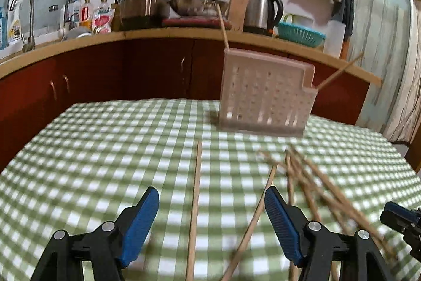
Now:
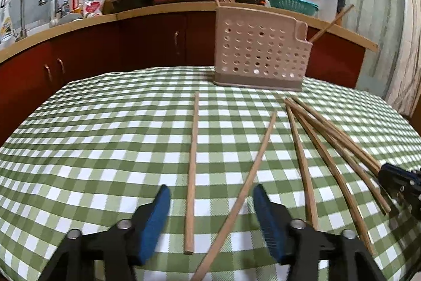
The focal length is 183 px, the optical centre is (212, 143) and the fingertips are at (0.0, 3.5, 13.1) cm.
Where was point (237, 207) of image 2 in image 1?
[231, 268]
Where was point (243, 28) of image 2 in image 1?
[251, 75]
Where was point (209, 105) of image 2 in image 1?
[211, 157]
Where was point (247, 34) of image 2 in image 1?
[253, 81]
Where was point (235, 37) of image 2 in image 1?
[241, 84]
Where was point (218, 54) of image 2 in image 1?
[224, 100]
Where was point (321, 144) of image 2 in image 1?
[313, 203]
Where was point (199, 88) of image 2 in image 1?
[202, 133]
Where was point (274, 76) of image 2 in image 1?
[277, 123]
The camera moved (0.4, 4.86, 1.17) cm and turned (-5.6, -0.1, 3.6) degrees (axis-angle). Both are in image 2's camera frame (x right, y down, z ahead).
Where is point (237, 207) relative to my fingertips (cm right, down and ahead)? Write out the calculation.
Match in image 1: (231, 268)
Lens distortion: too large to triangulate
Depth ≈ 13.3 cm
Right of the camera ≈ 1.9 cm
Down from the camera ≈ 4.9 cm
From the fingertips = (right, down, depth) − fingertips = (1.9, 4.9, 13.3) − (0.0, 3.5, 13.1) = (1.9, 1.4, 0.2) cm
If I closed now, would that point be between the fingertips? maybe
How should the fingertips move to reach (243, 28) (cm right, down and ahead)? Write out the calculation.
Match in image 1: (251, 75)
Lens distortion: too large to triangulate
Depth ≈ 25.4 cm
Right of the camera ≈ 5.1 cm
Down from the camera ≈ -18.8 cm
From the fingertips = (right, down, depth) − fingertips = (5.1, -18.8, 25.4) − (0.0, 3.5, 13.1) = (5.1, -22.3, 12.3) cm
If I closed now, would that point be between the fingertips? no
